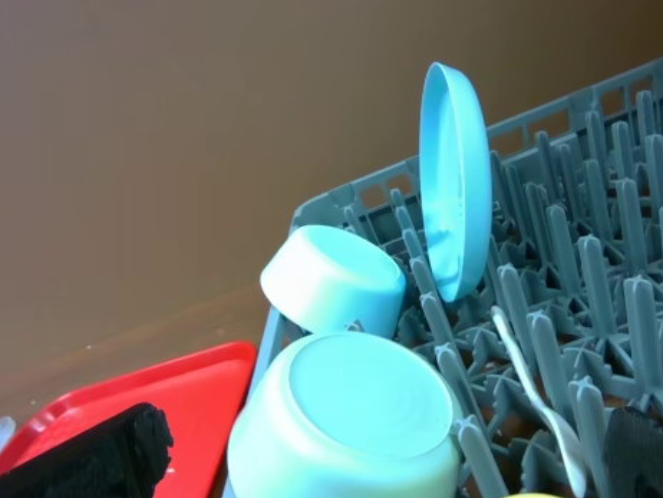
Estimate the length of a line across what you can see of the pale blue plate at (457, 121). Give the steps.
True size ≈ 15.5 cm
Edge pixels: (447, 68), (464, 294)
Apparent size = √((464 − 447)² + (294 − 68)²) = 227 px
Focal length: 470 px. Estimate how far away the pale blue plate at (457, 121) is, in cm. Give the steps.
Distance from the camera = focal length × true size ÷ apparent size = 470 × 15.5 ÷ 227 = 32.1 cm
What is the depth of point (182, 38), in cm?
51.3
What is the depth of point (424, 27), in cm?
52.5
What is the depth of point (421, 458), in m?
0.198
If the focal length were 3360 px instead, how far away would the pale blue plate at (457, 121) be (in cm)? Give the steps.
Distance from the camera = focal length × true size ÷ apparent size = 3360 × 15.5 ÷ 227 = 229.4 cm
